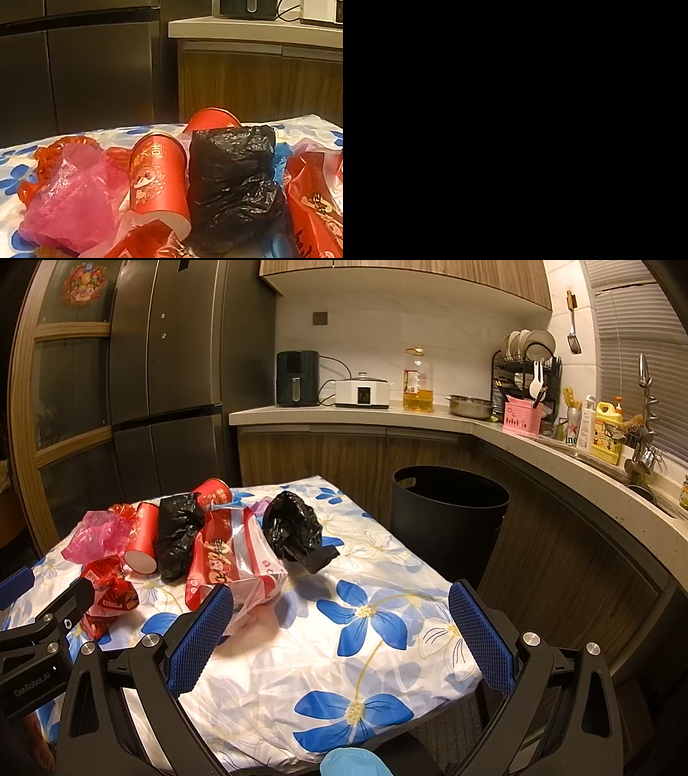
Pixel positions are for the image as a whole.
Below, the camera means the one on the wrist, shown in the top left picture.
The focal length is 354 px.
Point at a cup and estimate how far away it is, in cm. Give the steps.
Position in the image: (160, 181)
Edge pixels: (130, 187), (185, 184)
Size in pixels = sqrt((185 - 130)**2 + (187 - 184)**2) = 55 px
True size ~ 4.8 cm
Depth = focal length * true size / size in pixels = 354 * 4.8 / 55 = 30.9 cm
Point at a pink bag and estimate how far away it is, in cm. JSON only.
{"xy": [71, 204], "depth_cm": 21.7}
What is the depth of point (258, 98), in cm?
104.9
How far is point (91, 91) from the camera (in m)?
1.001
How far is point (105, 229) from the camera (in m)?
0.237
